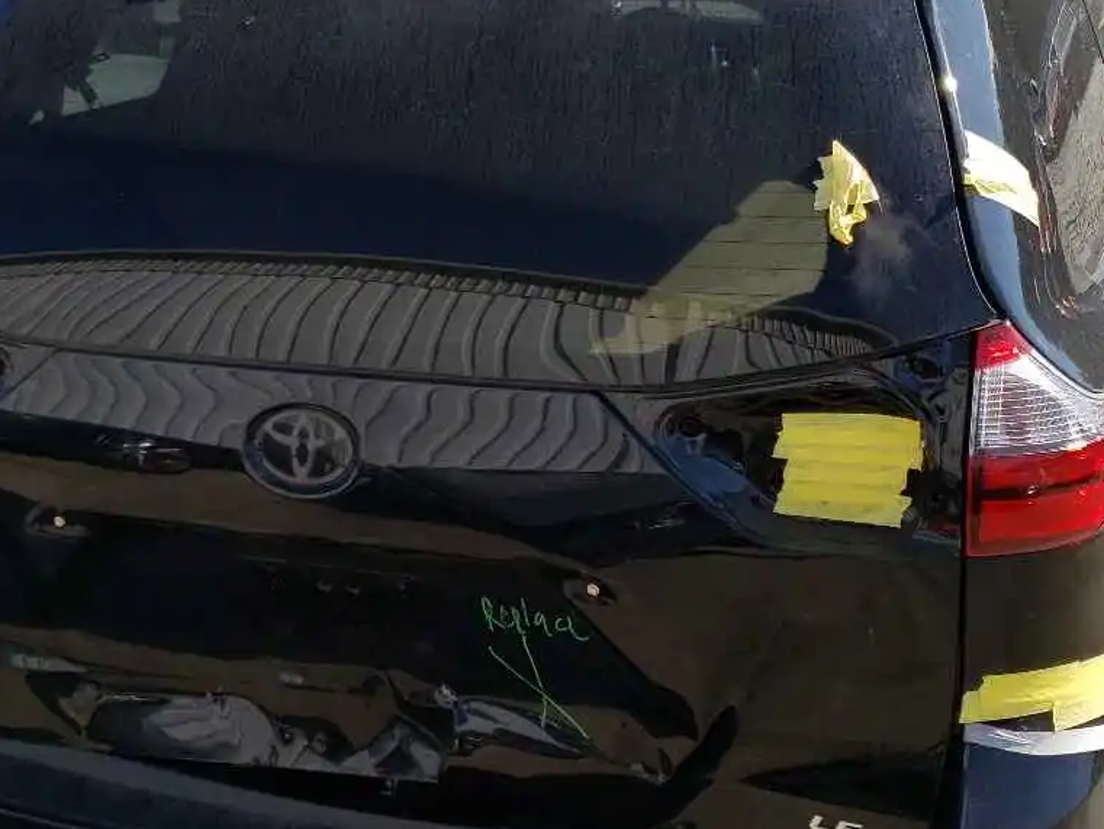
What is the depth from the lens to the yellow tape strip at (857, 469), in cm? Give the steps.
Edges: (774, 454), (923, 454)
Actual size parallel to the image plane ≈ 17.2 cm
Size in pixels = 923 - 774 = 149 px
Focal length ≈ 1690 px
Distance = focal length × actual size / size in pixels = 1690 × 17.2 / 149 = 195.1 cm
